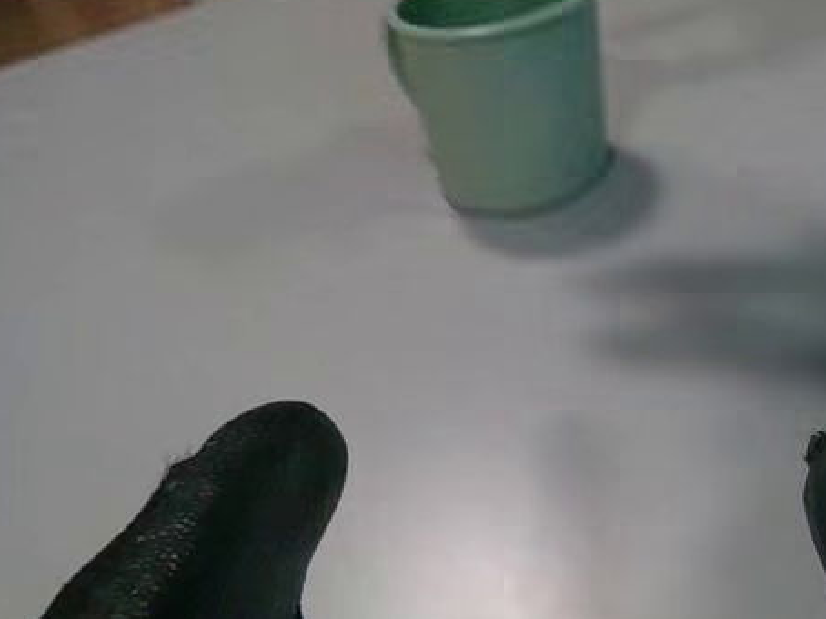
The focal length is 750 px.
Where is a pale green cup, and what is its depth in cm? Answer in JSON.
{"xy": [493, 53], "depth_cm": 26.4}
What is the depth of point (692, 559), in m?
0.20
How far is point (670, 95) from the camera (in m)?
0.35
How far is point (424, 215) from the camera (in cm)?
31.7
